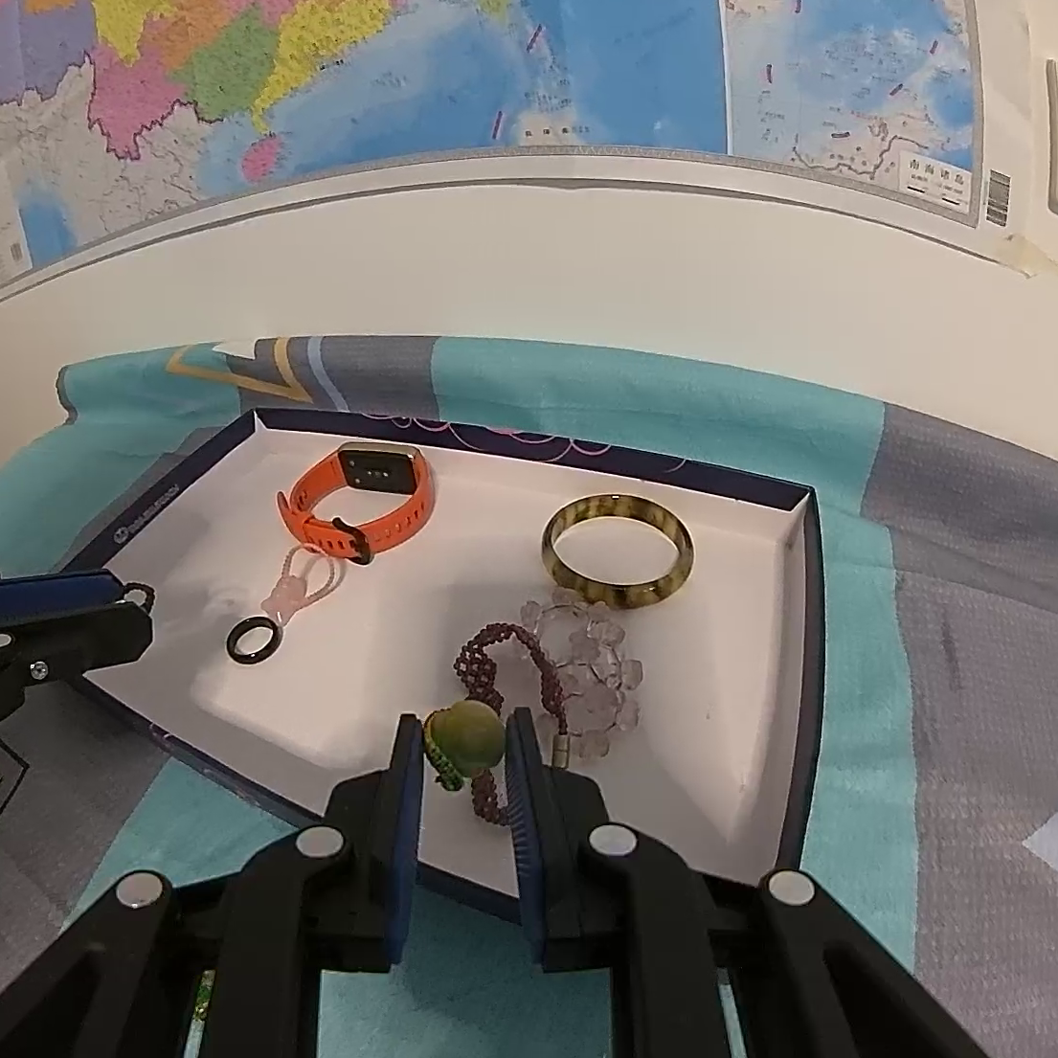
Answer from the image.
Would you mind estimating how wide the orange watch is? (in cm) Answer: 6.8 cm.
